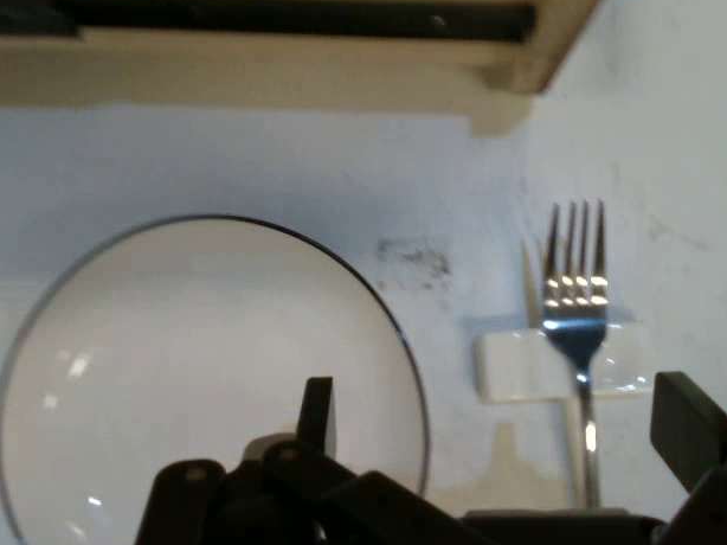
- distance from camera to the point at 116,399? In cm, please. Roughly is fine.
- 32cm.
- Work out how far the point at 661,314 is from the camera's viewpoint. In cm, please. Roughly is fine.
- 32cm.
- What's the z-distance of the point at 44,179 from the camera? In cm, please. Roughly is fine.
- 34cm.
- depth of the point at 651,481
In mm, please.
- 312mm.
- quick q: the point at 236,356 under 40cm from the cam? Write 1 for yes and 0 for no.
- 1
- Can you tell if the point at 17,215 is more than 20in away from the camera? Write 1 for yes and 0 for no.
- 0
